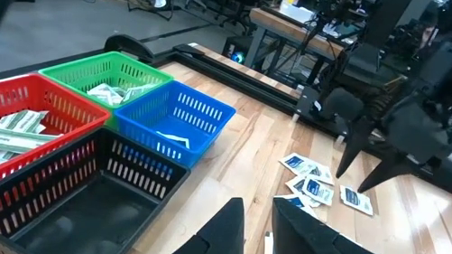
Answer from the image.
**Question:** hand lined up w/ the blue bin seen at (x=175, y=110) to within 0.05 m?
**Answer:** No

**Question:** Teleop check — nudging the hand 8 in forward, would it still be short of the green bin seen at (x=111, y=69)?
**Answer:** Yes

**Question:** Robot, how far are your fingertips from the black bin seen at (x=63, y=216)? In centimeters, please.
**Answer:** Close to 23.6 cm.

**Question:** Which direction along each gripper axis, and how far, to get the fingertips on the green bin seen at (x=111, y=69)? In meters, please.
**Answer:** In the end effector's own frame, reaching the green bin seen at (x=111, y=69) takes a move of 0.208 m to the left, 0.035 m up and 0.395 m forward.

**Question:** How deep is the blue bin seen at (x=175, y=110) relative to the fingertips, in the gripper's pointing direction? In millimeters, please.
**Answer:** Close to 373 mm.

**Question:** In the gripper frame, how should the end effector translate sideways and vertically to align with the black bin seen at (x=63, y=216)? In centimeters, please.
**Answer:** It's 16.9 cm to the left and 8.5 cm down in the gripper's frame.

